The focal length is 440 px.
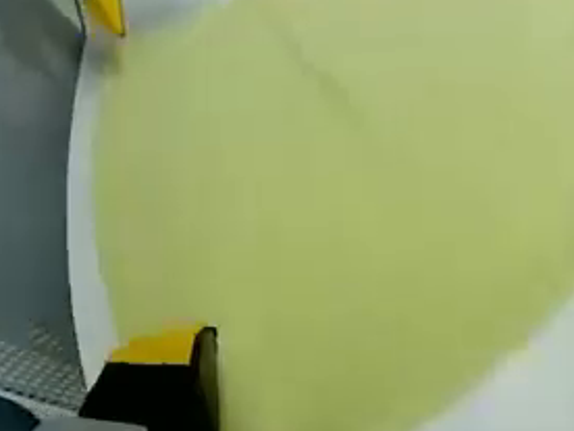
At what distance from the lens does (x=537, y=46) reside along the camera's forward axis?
8.34 inches

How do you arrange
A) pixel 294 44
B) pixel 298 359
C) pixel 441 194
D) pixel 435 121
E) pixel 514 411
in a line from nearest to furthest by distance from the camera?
pixel 514 411, pixel 298 359, pixel 441 194, pixel 435 121, pixel 294 44

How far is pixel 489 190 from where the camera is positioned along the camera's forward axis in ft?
0.520

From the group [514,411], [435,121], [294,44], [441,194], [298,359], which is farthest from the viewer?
[294,44]

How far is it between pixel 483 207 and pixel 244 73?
172 mm

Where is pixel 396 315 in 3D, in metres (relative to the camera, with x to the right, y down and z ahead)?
(0.034, 0.033, 0.139)

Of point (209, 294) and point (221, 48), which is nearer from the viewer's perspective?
point (209, 294)

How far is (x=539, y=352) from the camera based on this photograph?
11.4 centimetres

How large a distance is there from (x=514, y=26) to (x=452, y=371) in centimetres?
22.1

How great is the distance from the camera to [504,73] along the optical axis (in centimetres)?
20.2

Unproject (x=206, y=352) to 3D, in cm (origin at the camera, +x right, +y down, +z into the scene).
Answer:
(-2.4, 3.7, 11.6)

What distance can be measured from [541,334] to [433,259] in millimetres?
46

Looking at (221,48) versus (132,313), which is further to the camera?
(221,48)

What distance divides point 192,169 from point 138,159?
0.137 feet

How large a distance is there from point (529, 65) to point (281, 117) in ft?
0.451

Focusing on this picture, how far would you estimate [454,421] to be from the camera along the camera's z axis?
4.37 inches

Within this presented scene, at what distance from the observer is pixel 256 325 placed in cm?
15.2

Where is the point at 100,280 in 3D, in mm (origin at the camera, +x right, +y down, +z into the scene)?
(-86, 31, 186)

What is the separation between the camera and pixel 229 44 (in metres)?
0.300

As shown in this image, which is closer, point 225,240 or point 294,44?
point 225,240

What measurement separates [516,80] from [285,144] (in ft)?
0.405

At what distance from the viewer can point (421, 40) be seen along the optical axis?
0.799 feet

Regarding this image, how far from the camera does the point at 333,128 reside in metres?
0.208
